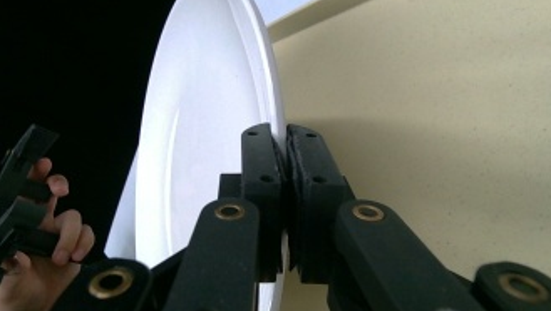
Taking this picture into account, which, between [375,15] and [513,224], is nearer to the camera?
[513,224]

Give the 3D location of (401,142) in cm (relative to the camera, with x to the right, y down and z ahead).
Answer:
(5.4, -0.6, 16.3)

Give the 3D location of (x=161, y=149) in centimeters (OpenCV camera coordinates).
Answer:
(-7.9, -0.4, 24.8)

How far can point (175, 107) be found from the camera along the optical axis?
234 mm

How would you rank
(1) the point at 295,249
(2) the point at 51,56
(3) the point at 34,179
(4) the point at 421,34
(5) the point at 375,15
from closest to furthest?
(1) the point at 295,249 < (4) the point at 421,34 < (5) the point at 375,15 < (3) the point at 34,179 < (2) the point at 51,56

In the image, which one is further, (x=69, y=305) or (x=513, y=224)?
(x=513, y=224)

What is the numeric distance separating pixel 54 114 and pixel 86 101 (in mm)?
97

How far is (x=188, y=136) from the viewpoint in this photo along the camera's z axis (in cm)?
22.5

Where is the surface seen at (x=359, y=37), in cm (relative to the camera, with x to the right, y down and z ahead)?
(4.6, -6.5, 20.2)

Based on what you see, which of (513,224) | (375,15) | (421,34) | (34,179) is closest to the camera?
(513,224)

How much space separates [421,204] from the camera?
0.148 meters

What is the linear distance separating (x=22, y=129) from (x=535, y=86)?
3.870ft

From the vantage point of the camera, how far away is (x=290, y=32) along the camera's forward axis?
0.261 meters

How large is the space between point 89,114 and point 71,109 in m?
0.053

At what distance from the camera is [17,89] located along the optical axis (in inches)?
38.08

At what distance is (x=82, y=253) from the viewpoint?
0.384m

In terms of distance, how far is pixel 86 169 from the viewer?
42.52 inches

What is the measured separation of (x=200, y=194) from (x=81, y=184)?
102.9 cm

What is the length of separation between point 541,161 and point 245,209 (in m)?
0.100

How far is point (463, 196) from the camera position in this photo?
13.5 centimetres

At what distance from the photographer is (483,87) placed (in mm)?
139

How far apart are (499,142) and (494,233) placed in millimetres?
31

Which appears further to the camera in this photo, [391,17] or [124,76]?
[124,76]
